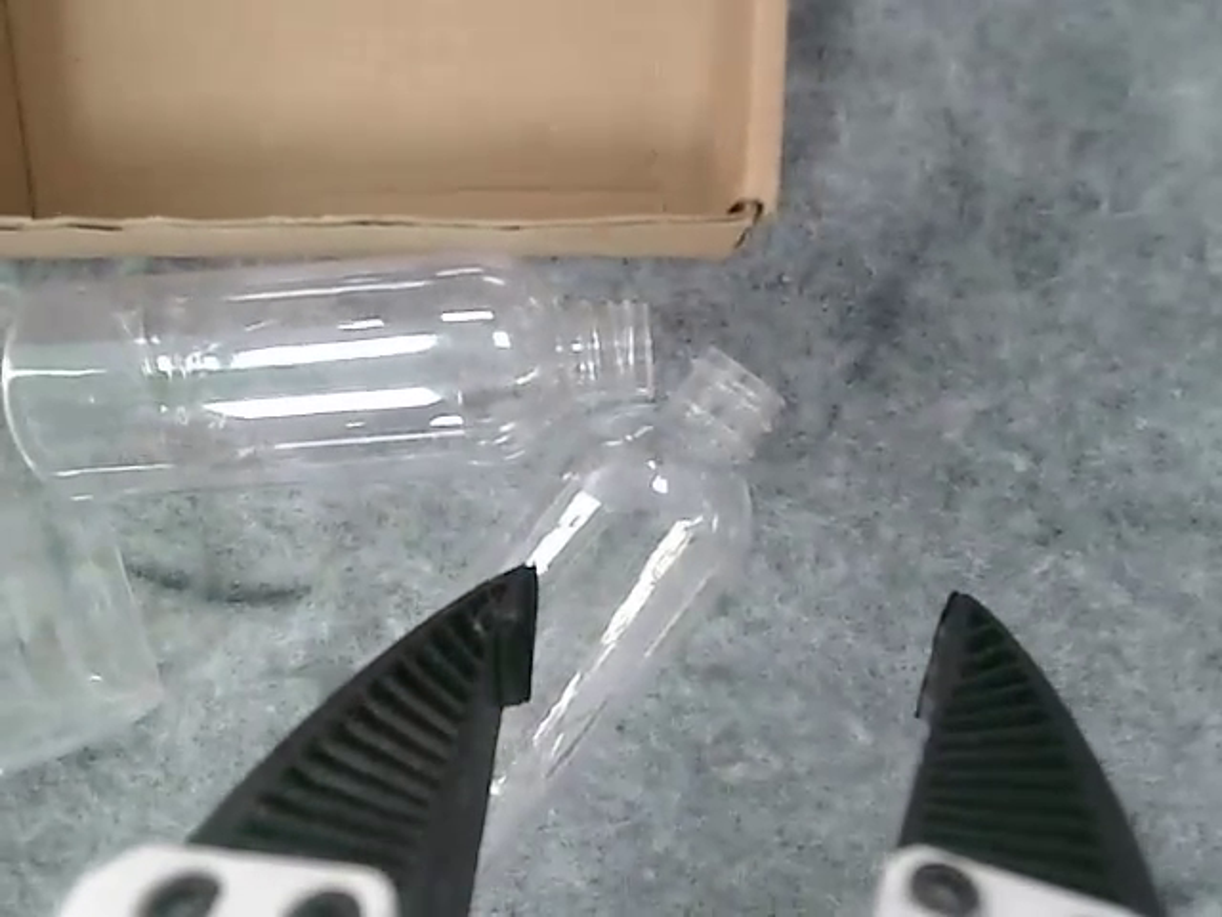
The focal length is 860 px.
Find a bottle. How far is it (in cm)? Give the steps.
Position in the image: (642, 533)
Edges: (516, 531), (664, 656)
Size in pixels = √((664 − 516)² + (656 − 531)²) = 194 px
Physical size ≈ 4.2 cm
Depth = focal length × physical size ÷ size in pixels = 860 × 4.2 ÷ 194 = 18.6 cm
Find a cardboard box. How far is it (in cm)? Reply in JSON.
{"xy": [172, 125], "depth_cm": 18.2}
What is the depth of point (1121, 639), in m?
0.181
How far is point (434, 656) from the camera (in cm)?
11.1
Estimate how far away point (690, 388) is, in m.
0.180
